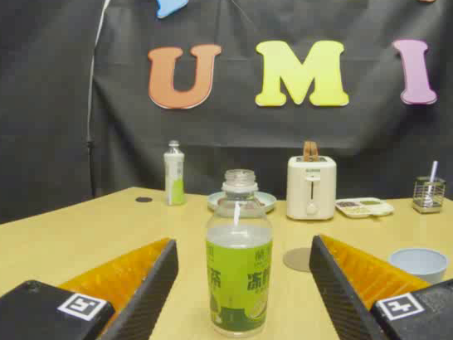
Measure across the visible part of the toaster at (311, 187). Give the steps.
Physical span ≈ 11.8 cm
Edge pixels: (286, 187), (335, 187)
Span in pixels = 335 - 286 = 49 px
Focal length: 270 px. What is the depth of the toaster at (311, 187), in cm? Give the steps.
Depth = focal length × physical span / span in pixels = 270 × 11.8 / 49 = 65.0 cm
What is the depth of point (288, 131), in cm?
92.0
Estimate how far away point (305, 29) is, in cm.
93.7
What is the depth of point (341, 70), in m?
0.903
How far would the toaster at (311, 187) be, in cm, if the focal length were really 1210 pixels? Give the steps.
Depth = focal length × physical span / span in pixels = 1210 × 11.8 / 49 = 291.4 cm
